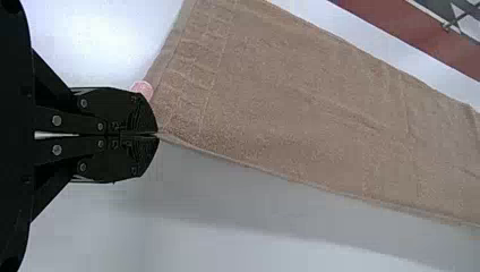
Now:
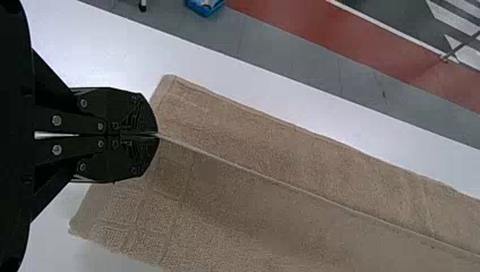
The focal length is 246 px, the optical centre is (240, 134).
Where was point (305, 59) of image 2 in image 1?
hidden
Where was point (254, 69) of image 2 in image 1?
out of view
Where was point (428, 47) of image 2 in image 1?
[432, 14]
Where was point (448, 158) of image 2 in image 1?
[434, 72]
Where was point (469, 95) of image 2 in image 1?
[464, 65]
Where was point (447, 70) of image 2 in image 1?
[447, 39]
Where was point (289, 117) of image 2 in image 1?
[311, 19]
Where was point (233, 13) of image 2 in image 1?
out of view
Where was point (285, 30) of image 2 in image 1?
out of view
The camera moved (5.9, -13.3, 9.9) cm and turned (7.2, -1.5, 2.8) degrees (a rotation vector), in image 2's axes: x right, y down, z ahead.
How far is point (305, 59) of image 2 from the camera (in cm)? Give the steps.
Match in image 1: hidden, so can't triangulate
Estimated depth ~ 186.6 cm
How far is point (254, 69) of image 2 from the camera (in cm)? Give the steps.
Match in image 1: out of view, so can't triangulate
Estimated depth ~ 38.8 cm
